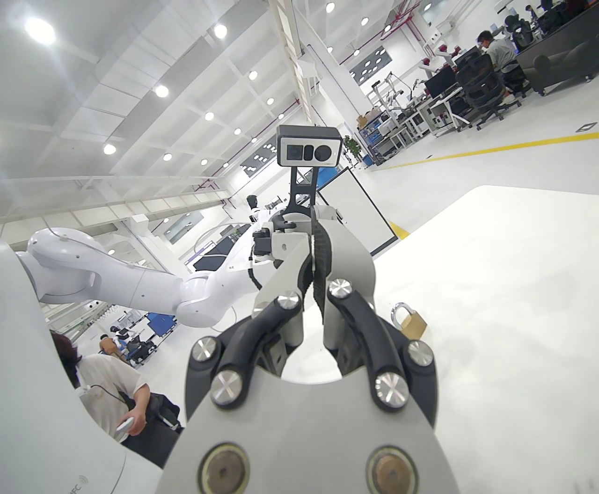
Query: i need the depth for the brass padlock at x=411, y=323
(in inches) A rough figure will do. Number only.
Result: 12
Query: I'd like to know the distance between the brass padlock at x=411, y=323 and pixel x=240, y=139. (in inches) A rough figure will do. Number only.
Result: 280
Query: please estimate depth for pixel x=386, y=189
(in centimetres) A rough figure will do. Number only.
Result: 410
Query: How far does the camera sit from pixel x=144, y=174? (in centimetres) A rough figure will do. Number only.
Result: 526
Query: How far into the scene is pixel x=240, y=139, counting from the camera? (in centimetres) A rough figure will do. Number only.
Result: 653
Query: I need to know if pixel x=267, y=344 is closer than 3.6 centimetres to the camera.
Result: nope
